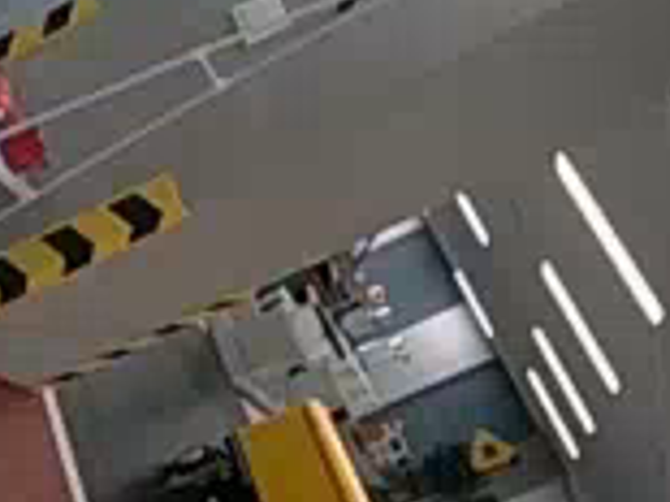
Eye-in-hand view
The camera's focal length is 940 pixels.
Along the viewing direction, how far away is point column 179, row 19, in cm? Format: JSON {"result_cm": 239.8}
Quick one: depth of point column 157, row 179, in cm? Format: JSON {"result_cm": 226.0}
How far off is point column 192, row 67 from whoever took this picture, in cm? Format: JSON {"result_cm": 235.7}
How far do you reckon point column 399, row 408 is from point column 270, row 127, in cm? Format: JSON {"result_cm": 1281.4}
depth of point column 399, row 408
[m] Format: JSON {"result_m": 14.746}
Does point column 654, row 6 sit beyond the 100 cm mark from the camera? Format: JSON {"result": true}
